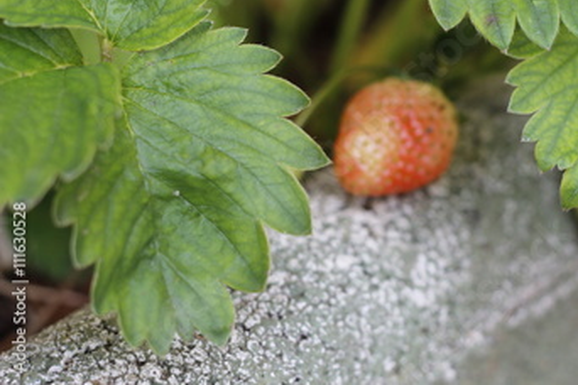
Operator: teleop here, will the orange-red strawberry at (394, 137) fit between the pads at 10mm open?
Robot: No.
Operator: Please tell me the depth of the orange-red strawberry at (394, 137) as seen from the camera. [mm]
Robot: 267mm.
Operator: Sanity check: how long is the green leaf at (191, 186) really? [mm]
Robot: 57mm.
